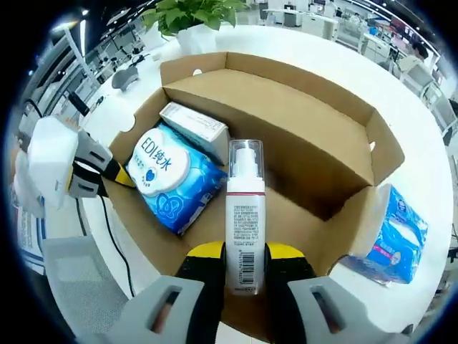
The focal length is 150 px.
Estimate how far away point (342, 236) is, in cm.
9.4
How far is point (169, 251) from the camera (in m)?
0.124
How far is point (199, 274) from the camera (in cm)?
6.5
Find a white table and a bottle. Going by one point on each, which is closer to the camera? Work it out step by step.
White table: pixel (300, 54), depth ≈ 34.5 cm
Bottle: pixel (245, 208), depth ≈ 9.8 cm
Comparison: 9.8 < 34.5
Answer: bottle
